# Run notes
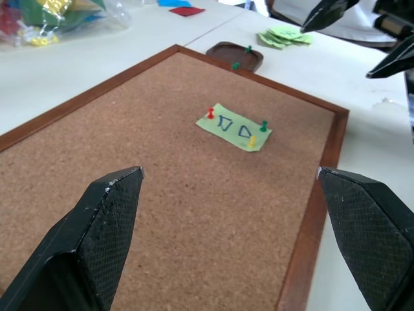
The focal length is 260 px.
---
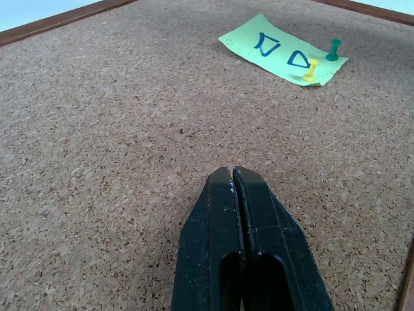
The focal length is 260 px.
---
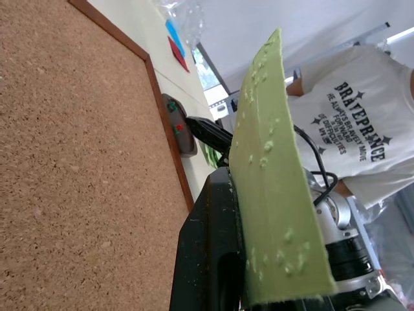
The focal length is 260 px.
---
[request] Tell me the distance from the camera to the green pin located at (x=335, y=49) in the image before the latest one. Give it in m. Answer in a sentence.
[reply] The z-distance from the camera to the green pin located at (x=335, y=49) in the image before the latest one is 0.174 meters.
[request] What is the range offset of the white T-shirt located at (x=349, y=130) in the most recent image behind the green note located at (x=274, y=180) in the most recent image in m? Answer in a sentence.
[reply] The distance from the camera to the white T-shirt located at (x=349, y=130) in the most recent image exceeds that to the green note located at (x=274, y=180) in the most recent image by 0.699 meters.
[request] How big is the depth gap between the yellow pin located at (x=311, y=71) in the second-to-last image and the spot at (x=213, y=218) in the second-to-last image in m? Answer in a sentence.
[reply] The depth of the yellow pin located at (x=311, y=71) in the second-to-last image exceeds that of the spot at (x=213, y=218) in the second-to-last image by 0.096 meters.
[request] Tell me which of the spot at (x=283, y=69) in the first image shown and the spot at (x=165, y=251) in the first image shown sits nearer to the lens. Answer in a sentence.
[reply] In the comparison between the spot at (x=283, y=69) in the first image shown and the spot at (x=165, y=251) in the first image shown, the closer to the camera is the spot at (x=165, y=251) in the first image shown.
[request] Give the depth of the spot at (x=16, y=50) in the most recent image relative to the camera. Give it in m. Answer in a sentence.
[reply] The z-distance from the camera to the spot at (x=16, y=50) in the most recent image is 0.138 meters.
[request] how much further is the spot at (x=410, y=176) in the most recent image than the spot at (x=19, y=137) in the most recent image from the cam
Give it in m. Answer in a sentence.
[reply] Relative to the spot at (x=19, y=137) in the most recent image, the spot at (x=410, y=176) in the most recent image is further back by 0.696 meters.
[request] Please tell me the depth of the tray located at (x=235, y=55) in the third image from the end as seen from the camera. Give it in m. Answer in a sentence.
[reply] The tray located at (x=235, y=55) in the third image from the end is at a depth of 0.437 meters.
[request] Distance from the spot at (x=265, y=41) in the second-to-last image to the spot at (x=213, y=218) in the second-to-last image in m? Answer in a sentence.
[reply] As the crow flies, the spot at (x=213, y=218) in the second-to-last image to the spot at (x=265, y=41) in the second-to-last image is 0.160 meters.
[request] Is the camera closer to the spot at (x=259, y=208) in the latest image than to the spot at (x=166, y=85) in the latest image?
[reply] Yes.
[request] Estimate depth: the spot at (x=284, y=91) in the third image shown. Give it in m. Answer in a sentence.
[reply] From the look of it, the spot at (x=284, y=91) in the third image shown is 0.062 meters from the camera.
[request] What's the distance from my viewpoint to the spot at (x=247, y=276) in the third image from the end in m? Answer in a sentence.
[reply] Seen from the camera, the spot at (x=247, y=276) in the third image from the end lies at a depth of 0.181 meters.
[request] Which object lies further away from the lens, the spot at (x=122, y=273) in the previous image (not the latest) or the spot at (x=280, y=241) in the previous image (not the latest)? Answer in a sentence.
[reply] For the spot at (x=122, y=273) in the previous image (not the latest) versus the spot at (x=280, y=241) in the previous image (not the latest), the deeper object is the spot at (x=122, y=273) in the previous image (not the latest).
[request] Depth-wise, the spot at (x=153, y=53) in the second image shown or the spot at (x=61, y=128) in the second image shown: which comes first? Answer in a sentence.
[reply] Looking at the spot at (x=153, y=53) in the second image shown and the spot at (x=61, y=128) in the second image shown, what sits nearer the lens is the spot at (x=61, y=128) in the second image shown.
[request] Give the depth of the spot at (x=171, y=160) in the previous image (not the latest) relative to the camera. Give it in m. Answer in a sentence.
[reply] From the look of it, the spot at (x=171, y=160) in the previous image (not the latest) is 0.115 meters from the camera.
